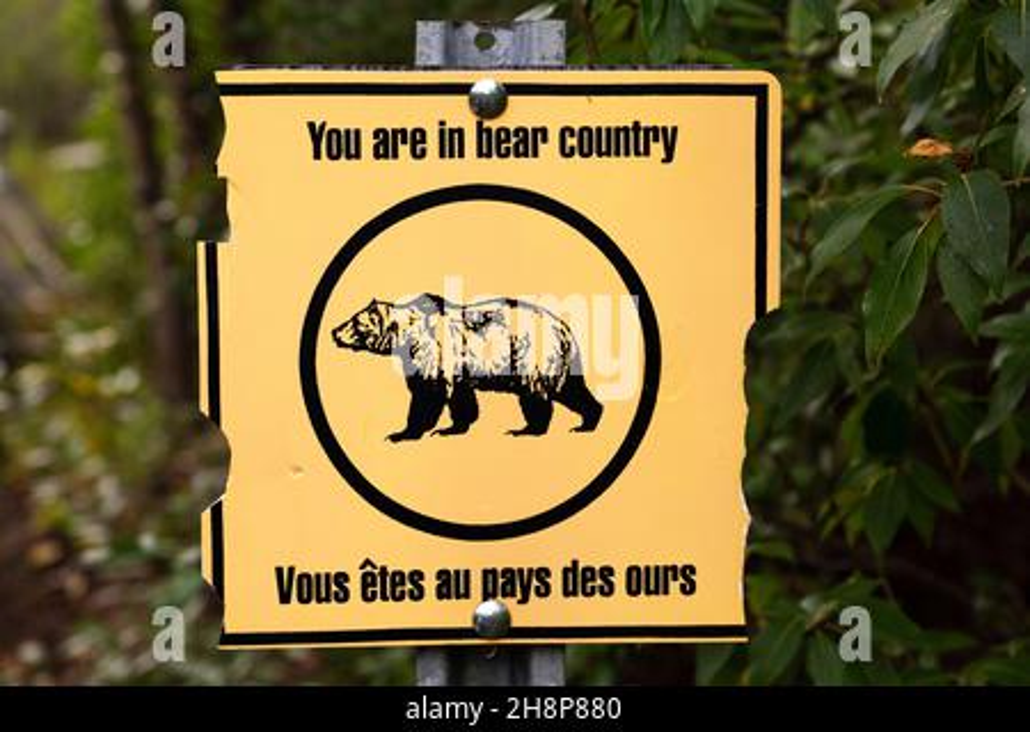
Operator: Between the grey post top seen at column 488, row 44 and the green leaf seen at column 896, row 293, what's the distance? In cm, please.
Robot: 26.0 cm
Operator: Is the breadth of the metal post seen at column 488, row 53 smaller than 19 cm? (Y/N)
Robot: Y
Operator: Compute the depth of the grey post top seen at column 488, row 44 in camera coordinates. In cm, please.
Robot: 112.6 cm
